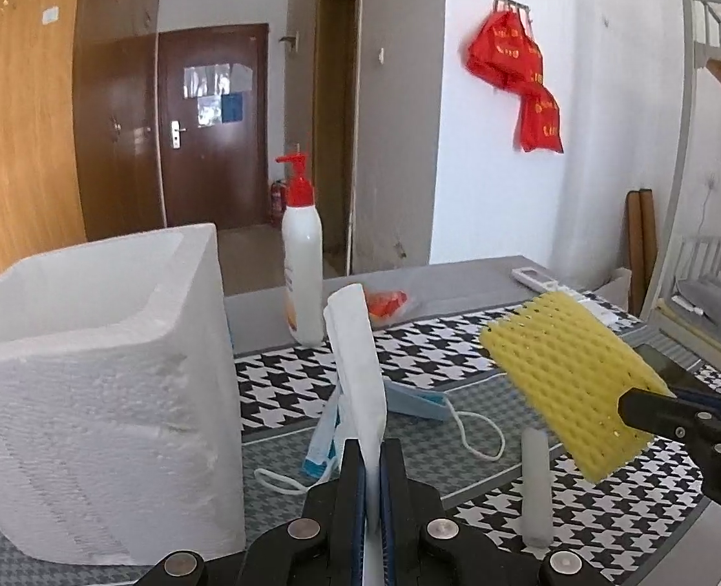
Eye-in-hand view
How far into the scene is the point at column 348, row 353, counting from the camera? 4.8 in or so.
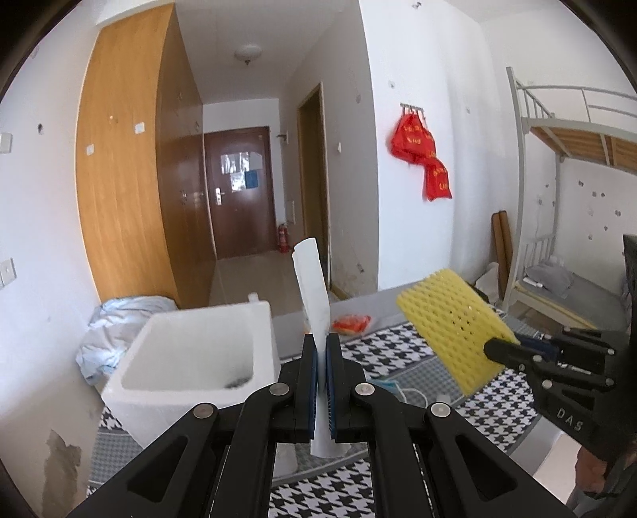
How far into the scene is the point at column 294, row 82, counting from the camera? 92.9 in or so.
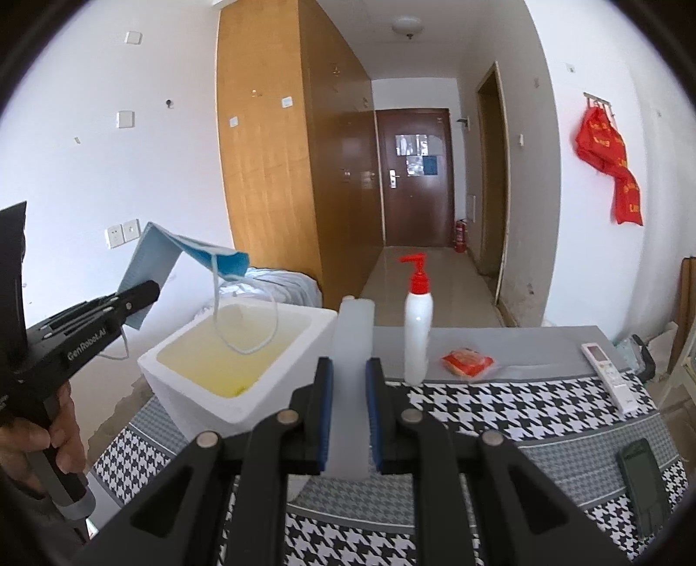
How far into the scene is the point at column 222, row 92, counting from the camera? 45.0 in or so.
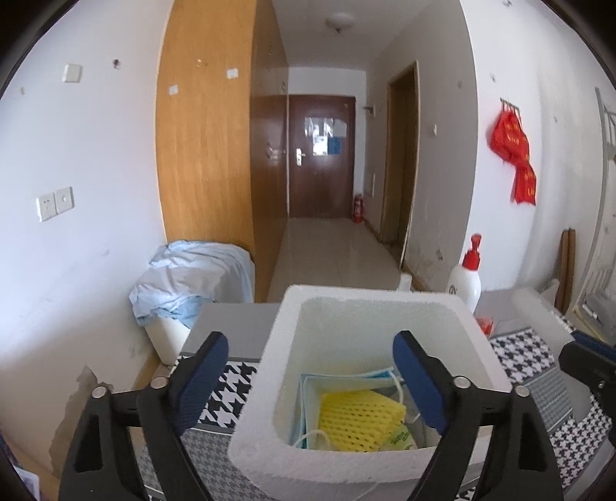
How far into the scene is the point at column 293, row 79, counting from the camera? 110.1 in or so.
